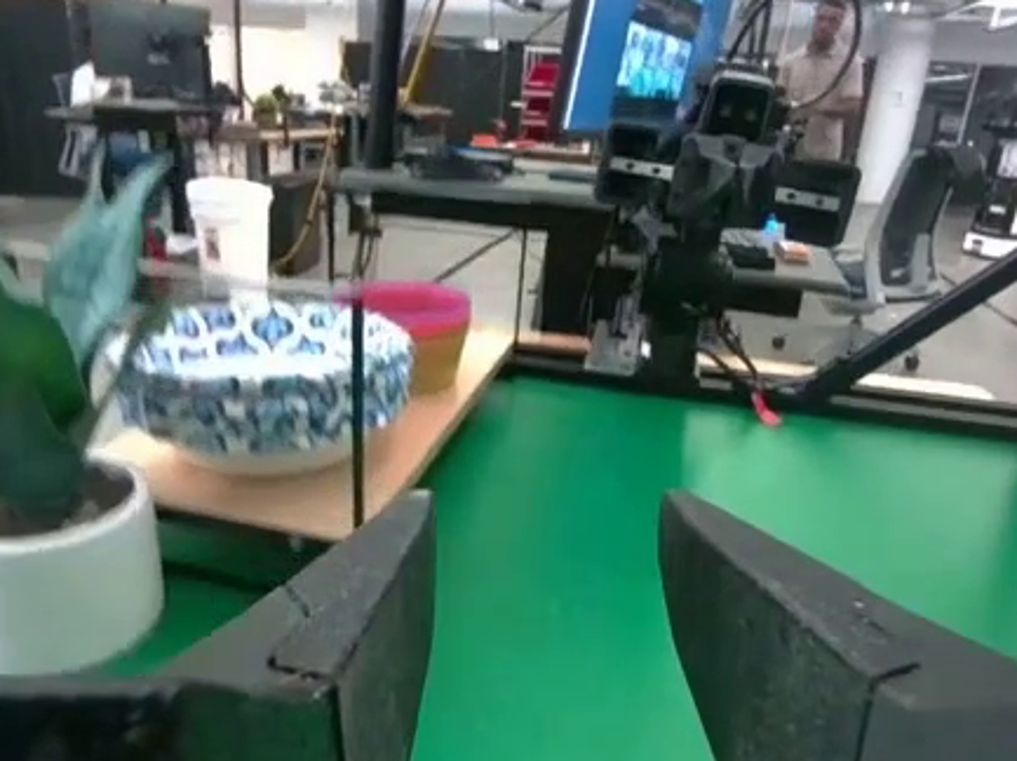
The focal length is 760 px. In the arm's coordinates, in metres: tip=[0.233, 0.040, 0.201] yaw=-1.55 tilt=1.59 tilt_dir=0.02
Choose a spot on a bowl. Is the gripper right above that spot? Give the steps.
Bowl: at (231, 393)
Spot straight below the gripper: below the picture
Error right in the picture ≈ -0.135 m
Error up in the picture ≈ 0.276 m
Picture right, in the arm's axes = (cos(yaw), sin(yaw)) = (cos(-1.55), sin(-1.55)) = (0.021, -1.000)
Picture up, in the arm's axes = (-sin(yaw), cos(yaw)) = (1.000, 0.021)
Move = error right × picture right + error up × picture up = -0.135 × (0.021, -1.000) + 0.276 × (1.000, 0.021) = (0.273, 0.141) m
Goal = tip + move = (0.233, 0.040) + (0.273, 0.141) = (0.506, 0.181) m
Length of the move = √(0.273² + 0.141²) = 0.307 m
Lined up (within 0.02 m)? 0.307 ≥ 0.02, so no
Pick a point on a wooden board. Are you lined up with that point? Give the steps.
Wooden board: at (290, 503)
Spot straight below the gripper: below the picture
Error right in the picture ≈ -0.108 m
Error up in the picture ≈ 0.284 m
Picture right, in the arm's axes = (cos(yaw), sin(yaw)) = (cos(-1.55), sin(-1.55)) = (0.021, -1.000)
Picture up, in the arm's axes = (-sin(yaw), cos(yaw)) = (1.000, 0.021)
Move = error right × picture right + error up × picture up = -0.108 × (0.021, -1.000) + 0.284 × (1.000, 0.021) = (0.282, 0.114) m
Goal = tip + move = (0.233, 0.040) + (0.282, 0.114) = (0.515, 0.154) m
Length of the move = √(0.282² + 0.114²) = 0.304 m
Lined up (within 0.02 m)? 0.304 ≥ 0.02, so no
